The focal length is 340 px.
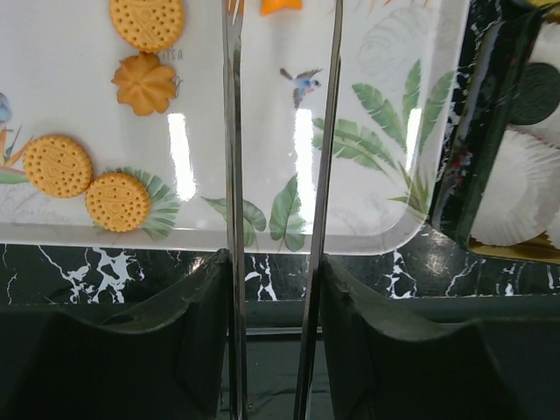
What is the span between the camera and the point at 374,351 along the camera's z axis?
6.6cm

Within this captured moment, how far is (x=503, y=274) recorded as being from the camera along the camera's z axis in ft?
1.040

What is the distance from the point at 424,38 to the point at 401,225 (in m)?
0.144

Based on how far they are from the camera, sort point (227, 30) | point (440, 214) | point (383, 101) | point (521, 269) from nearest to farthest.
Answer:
point (227, 30), point (383, 101), point (440, 214), point (521, 269)

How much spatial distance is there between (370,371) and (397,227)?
0.236m

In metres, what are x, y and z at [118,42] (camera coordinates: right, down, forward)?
(-0.113, -0.119, 0.234)

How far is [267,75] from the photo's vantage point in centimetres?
24.8

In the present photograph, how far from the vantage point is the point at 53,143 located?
0.243m

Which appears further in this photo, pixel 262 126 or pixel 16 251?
pixel 16 251

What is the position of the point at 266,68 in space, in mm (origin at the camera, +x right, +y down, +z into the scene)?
(-11, -105, 247)

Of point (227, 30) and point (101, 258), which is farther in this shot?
point (101, 258)

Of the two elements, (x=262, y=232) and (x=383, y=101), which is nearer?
(x=383, y=101)

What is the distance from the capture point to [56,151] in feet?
0.803

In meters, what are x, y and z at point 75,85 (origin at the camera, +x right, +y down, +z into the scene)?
(-0.147, -0.092, 0.242)

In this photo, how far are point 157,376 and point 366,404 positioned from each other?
44 mm

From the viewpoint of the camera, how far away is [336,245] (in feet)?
0.937

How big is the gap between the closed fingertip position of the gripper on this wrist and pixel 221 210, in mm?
139

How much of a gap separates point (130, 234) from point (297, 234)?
0.136m

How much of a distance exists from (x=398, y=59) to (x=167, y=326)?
0.255 metres

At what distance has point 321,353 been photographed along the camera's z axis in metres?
0.327

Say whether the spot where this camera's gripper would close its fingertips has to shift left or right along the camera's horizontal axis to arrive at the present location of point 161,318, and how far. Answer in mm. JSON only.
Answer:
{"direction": "left", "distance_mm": 24}

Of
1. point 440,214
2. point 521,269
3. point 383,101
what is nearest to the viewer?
point 383,101

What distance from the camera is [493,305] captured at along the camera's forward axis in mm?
333

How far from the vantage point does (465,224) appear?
0.246 metres

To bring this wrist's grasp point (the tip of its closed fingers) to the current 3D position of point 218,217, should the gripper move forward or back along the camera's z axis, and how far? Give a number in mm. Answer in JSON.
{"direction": "forward", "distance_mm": 131}

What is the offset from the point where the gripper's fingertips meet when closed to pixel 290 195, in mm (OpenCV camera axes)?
(9, -34, 128)

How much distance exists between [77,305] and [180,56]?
0.234m
